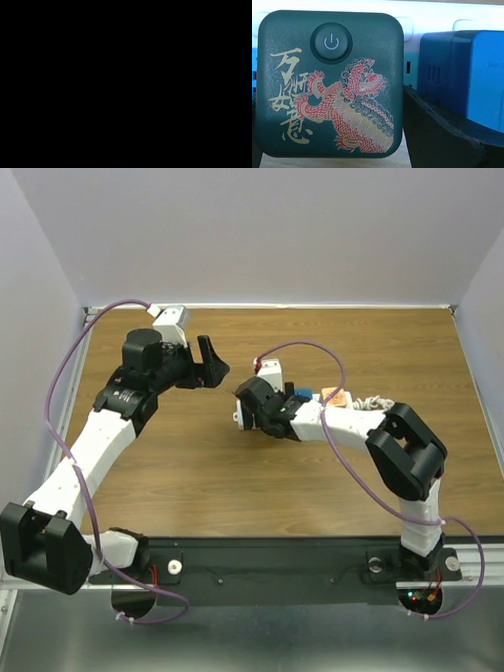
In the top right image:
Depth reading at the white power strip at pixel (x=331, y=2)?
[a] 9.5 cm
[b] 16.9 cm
[b] 16.9 cm
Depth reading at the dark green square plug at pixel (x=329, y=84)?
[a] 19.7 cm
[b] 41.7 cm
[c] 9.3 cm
[c] 9.3 cm
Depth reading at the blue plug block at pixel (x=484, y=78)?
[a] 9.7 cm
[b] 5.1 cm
[a] 9.7 cm
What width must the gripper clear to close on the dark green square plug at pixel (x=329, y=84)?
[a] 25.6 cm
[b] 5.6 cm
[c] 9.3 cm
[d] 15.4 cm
[b] 5.6 cm
